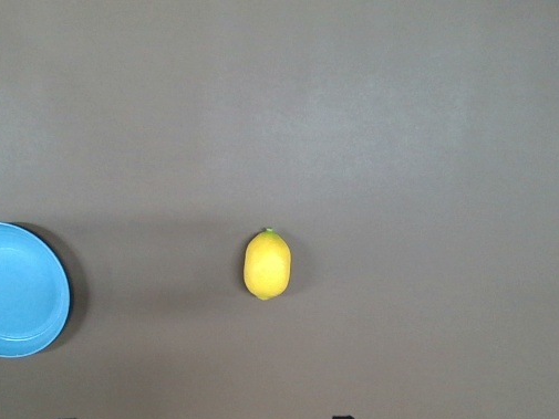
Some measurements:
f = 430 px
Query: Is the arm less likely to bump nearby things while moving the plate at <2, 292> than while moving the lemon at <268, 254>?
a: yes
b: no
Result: b
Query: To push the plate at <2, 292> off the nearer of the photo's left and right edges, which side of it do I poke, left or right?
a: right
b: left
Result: a
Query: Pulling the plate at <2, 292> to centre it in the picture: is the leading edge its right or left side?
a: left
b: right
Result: b
